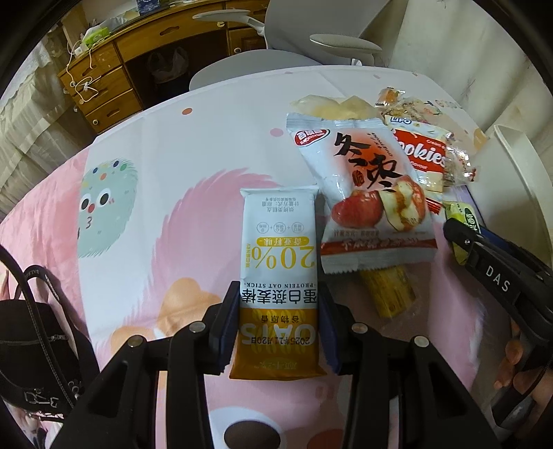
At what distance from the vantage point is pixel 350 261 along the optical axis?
0.12 m

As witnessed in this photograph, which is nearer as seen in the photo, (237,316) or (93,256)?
(237,316)

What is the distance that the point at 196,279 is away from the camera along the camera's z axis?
14.1 cm

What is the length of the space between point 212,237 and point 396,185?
133mm

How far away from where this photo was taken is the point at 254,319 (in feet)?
0.33

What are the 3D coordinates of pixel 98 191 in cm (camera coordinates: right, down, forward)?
(-19.1, -4.7, 16.7)

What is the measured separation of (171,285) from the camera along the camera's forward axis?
0.456 feet

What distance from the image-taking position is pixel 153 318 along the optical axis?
0.427 ft

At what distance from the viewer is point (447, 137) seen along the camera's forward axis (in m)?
0.13

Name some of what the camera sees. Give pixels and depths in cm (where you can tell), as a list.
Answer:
- yellow bar (390, 293): 12.2 cm
- black bag (34, 345)
- green packet (463, 214)
- cartoon tablecloth (155, 193): 16.4 cm
- red jujube packet (366, 193): 11.6 cm

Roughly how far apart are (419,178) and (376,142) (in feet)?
0.17

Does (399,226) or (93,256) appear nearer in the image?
(399,226)

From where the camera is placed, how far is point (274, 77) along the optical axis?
8.90 inches

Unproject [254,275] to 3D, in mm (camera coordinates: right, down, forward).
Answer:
(-11, 21, 109)

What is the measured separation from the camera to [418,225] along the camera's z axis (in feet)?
0.39

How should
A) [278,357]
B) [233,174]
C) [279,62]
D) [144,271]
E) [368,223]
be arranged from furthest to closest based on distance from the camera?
1. [279,62]
2. [233,174]
3. [144,271]
4. [368,223]
5. [278,357]

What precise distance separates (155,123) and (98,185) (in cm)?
9.8

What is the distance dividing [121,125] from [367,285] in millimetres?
332
